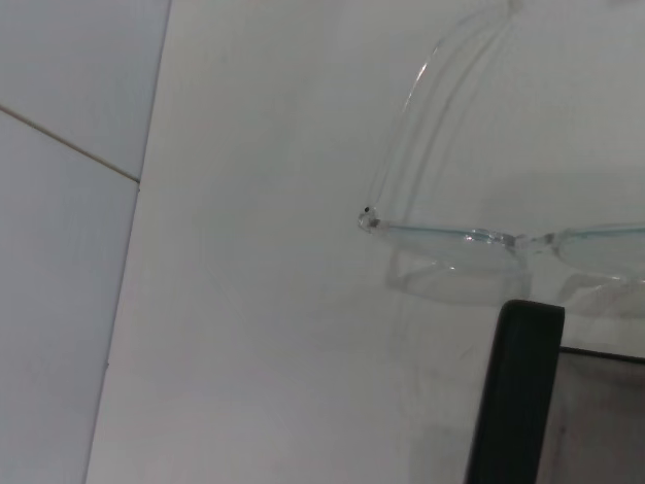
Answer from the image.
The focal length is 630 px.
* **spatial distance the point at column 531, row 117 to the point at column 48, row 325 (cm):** 29
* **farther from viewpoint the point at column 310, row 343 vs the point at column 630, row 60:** point at column 310, row 343
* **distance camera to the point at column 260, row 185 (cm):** 38
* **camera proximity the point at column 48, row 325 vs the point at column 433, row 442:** point at column 433, row 442
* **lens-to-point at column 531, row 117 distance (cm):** 28
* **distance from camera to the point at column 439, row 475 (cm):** 25
